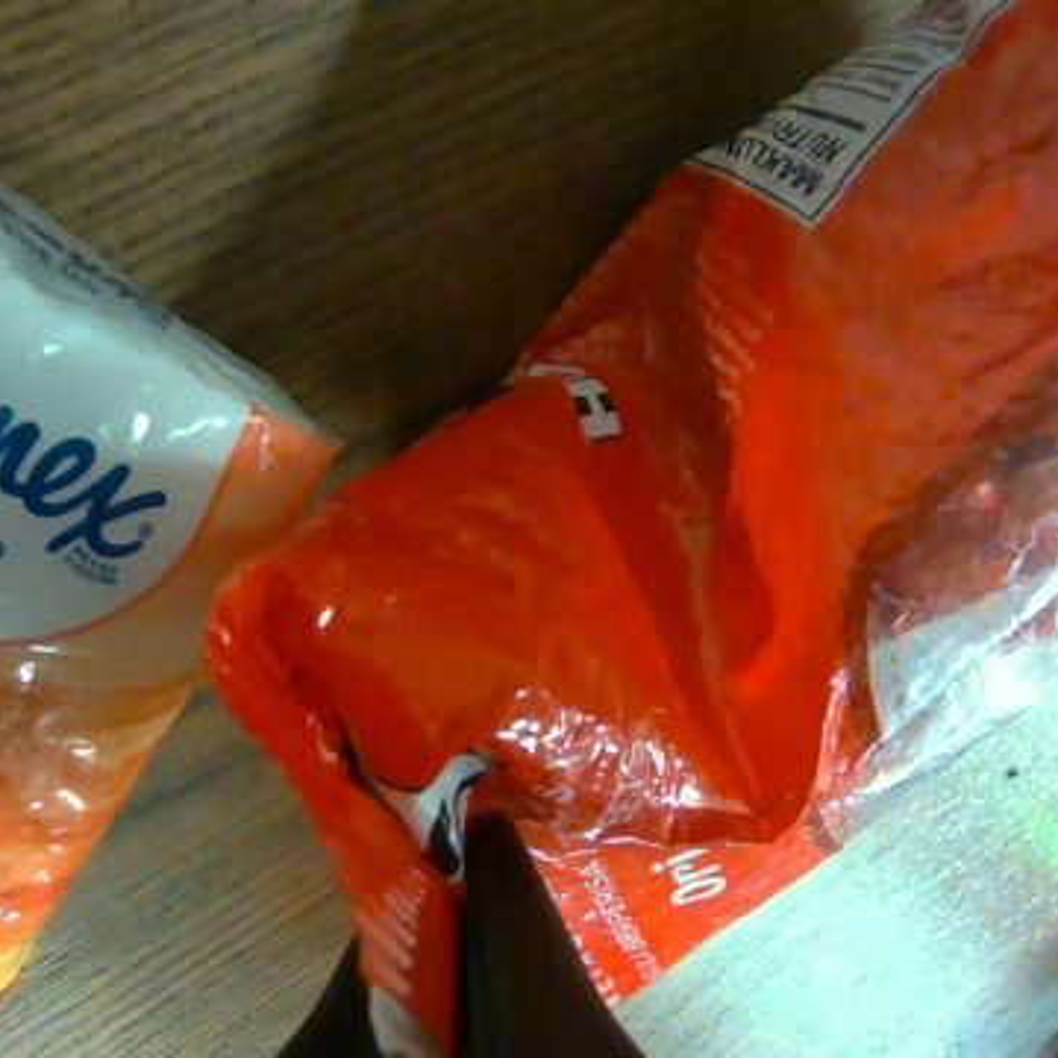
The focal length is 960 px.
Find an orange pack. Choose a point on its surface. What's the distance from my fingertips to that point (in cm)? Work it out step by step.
Where the fingertips would meet: pixel (460, 868), depth ≈ 9.5 cm
Orange pack: pixel (718, 574), depth ≈ 8.7 cm
Forward = object depth - fingertip depth = 8.7 - 9.5 = -0.8 cm
Right of the fingertips ≈ 2.4 cm
Down from the fingertips ≈ -3.0 cm
Distance = √(forward² + right² + down²) = √((-0.8)² + 2.4² + (-3.0)²) = 3.9 cm
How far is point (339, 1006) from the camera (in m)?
0.060
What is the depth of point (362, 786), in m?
0.073
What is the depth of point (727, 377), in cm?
8.9
